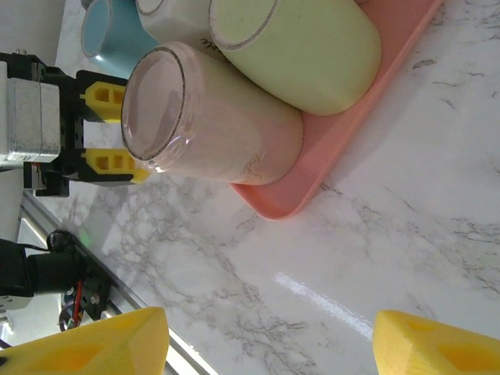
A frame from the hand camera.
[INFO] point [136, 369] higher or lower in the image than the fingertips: Lower.
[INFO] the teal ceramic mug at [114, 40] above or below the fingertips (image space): Above.
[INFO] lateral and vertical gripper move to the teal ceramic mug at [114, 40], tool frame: 14 cm to the left, 8 cm up.
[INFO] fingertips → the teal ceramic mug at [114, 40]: 29 cm.
